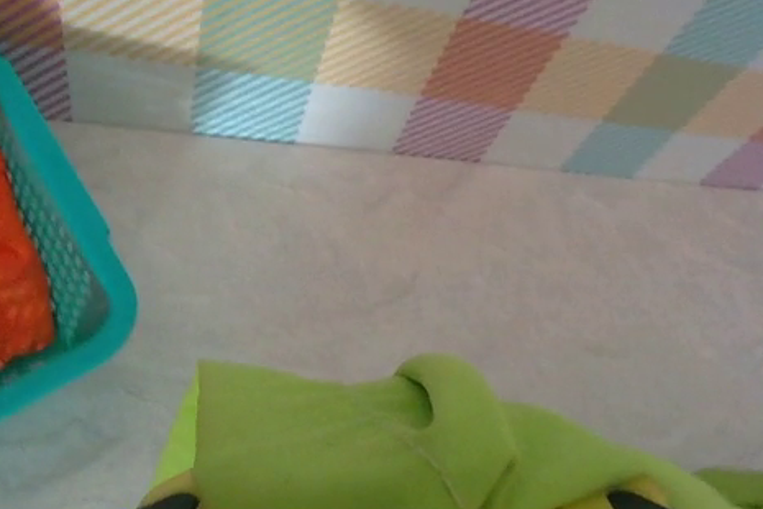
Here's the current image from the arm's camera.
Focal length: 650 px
What lateral correction lines the TCP up with the green cloth at pixel (x=327, y=475)?
=> left 8 mm
